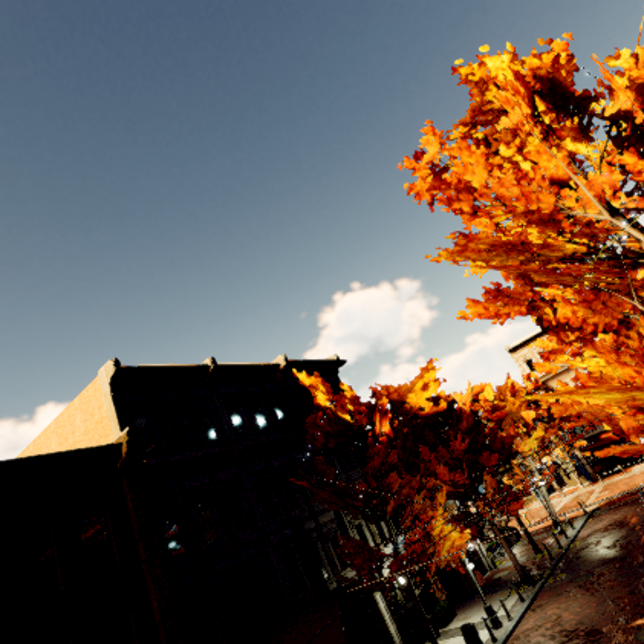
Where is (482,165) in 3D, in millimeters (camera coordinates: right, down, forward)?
(2229, -2250, 7098)

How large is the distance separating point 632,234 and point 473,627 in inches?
719

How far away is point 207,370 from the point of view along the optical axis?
72.8ft

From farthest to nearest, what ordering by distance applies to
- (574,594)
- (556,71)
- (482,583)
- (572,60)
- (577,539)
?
(577,539), (482,583), (574,594), (572,60), (556,71)

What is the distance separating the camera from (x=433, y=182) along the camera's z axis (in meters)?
7.24

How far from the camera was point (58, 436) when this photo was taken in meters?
20.4

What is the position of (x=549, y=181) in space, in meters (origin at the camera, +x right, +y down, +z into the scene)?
(2.94, -1.89, 6.68)

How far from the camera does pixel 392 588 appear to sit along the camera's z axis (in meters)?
19.6

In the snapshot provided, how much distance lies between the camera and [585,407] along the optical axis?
7.20 meters

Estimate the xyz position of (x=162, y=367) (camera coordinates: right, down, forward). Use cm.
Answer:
(-677, 185, 2006)

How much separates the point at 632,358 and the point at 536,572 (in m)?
26.6

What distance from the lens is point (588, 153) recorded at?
6873 mm

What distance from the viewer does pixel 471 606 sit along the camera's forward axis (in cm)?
2637

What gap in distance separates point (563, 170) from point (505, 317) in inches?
84.7

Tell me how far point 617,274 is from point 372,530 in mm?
22116

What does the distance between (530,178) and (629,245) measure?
6.09 ft

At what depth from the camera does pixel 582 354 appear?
56.1ft

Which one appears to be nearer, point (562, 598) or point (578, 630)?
point (578, 630)

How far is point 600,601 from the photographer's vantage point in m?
20.2

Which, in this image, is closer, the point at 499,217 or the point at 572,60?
the point at 499,217

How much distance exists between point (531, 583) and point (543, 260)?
75.9ft

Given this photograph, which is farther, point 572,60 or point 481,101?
point 481,101

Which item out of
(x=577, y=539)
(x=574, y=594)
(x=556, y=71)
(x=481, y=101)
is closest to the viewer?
(x=556, y=71)
